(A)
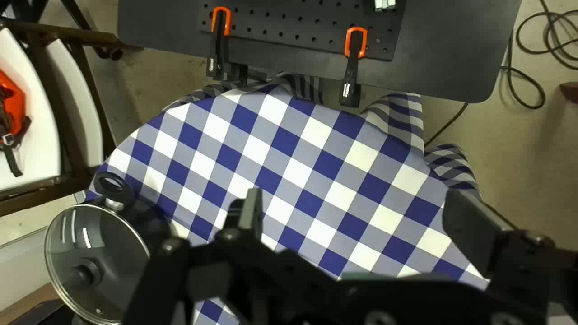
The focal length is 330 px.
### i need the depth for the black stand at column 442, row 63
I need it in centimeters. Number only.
49

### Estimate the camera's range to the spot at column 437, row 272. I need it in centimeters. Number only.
57

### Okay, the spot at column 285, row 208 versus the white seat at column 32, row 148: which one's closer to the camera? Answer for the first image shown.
spot at column 285, row 208

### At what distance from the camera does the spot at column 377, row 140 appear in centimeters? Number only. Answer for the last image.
56

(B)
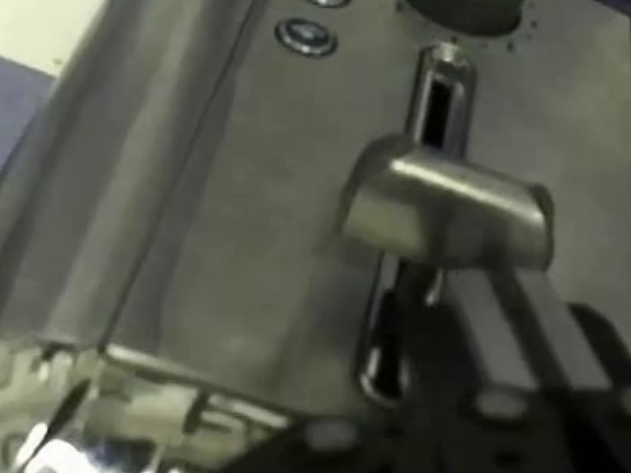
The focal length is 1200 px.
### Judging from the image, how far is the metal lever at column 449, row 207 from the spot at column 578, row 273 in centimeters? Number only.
4

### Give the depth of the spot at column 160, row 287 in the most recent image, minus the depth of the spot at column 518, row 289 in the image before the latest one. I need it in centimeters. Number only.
9

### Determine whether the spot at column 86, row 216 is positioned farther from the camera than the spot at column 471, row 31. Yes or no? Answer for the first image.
yes

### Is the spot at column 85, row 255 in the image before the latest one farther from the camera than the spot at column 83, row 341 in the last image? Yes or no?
yes

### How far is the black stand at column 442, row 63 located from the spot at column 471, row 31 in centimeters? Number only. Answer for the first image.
6

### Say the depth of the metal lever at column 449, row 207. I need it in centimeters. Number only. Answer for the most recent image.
18

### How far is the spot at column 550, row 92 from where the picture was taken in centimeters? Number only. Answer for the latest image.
24

